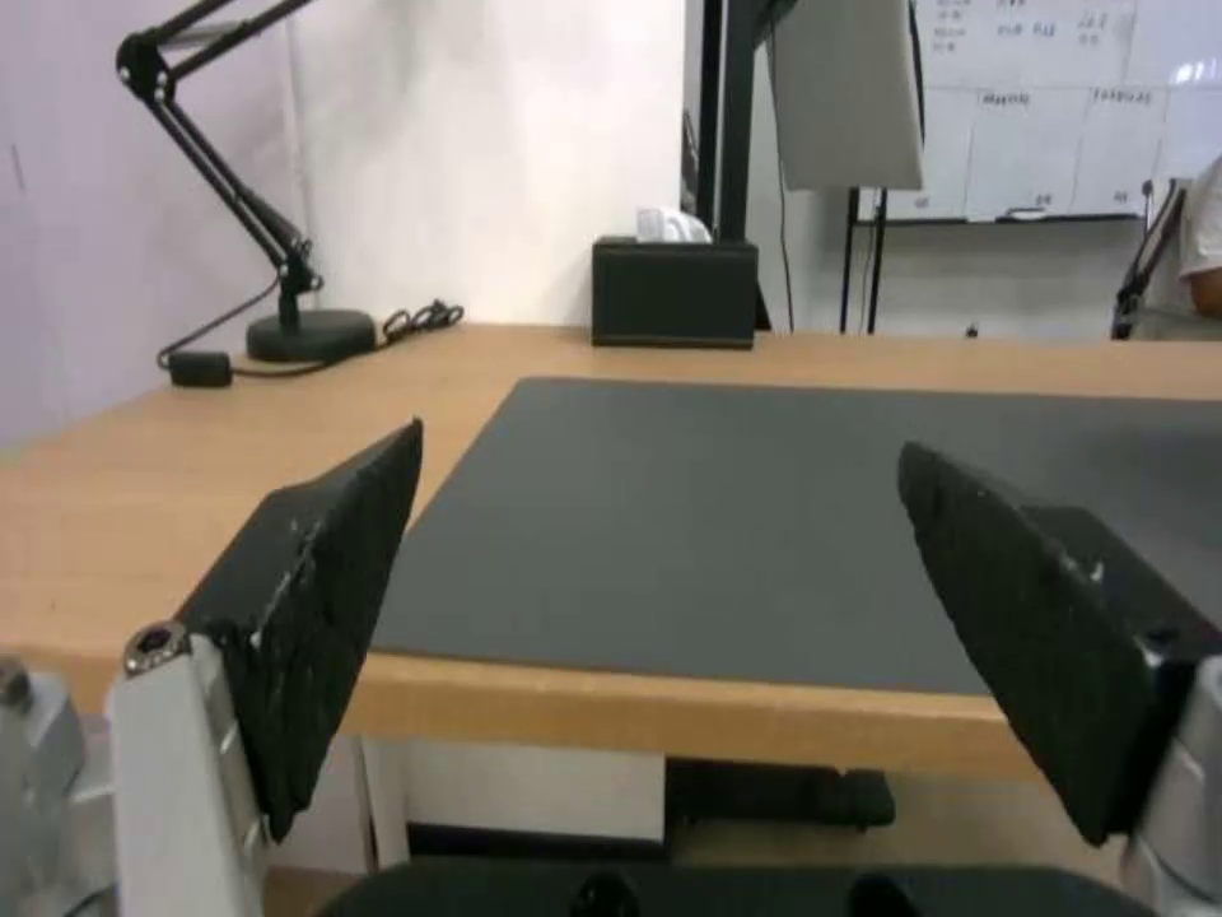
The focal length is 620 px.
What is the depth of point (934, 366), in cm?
70.7
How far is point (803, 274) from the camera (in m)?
2.994
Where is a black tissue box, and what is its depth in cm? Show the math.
Pixel: (663, 294)
Endpoints: (594, 290), (755, 294)
Apparent size = √((755 - 594)² + (294 - 290)²) = 161 px
Physical size ≈ 19.8 cm
Depth = focal length · physical size / apparent size = 620 · 19.8 / 161 = 76.2 cm
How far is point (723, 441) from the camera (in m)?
0.507
